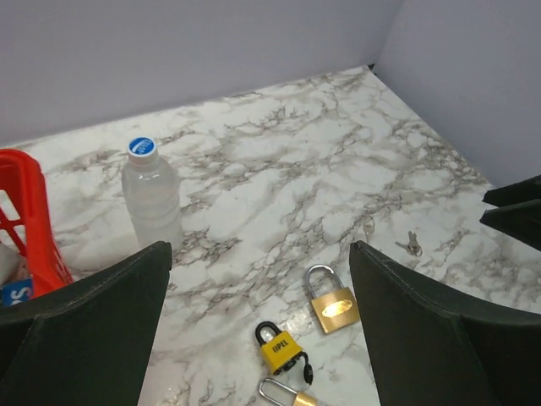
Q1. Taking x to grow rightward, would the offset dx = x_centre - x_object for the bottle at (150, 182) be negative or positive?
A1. positive

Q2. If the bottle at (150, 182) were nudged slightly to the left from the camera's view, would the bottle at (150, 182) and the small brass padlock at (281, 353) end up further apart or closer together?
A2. further apart

